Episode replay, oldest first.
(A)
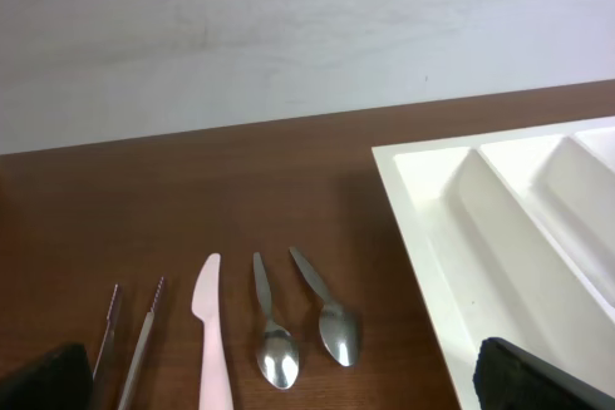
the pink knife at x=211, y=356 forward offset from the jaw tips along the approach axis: 0.143 m
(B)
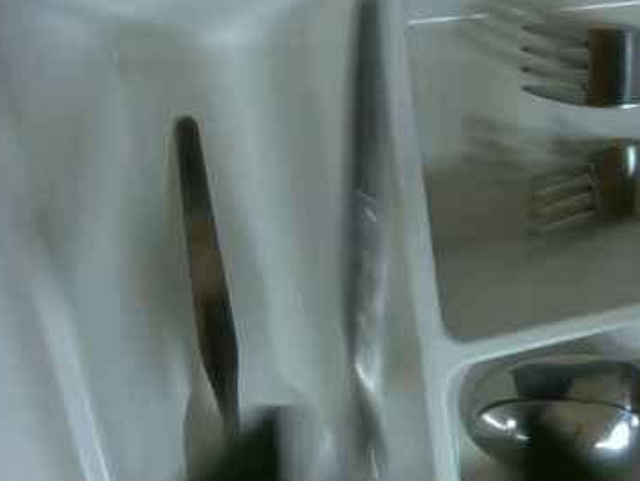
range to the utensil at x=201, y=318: 0.175 m
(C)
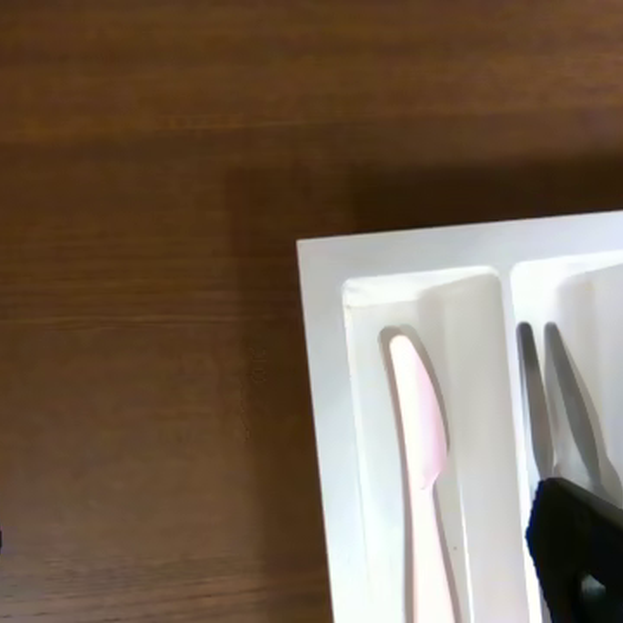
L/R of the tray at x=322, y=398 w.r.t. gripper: Right
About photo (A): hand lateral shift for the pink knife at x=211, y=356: Left 0.052 m
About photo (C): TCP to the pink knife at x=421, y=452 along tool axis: 0.168 m
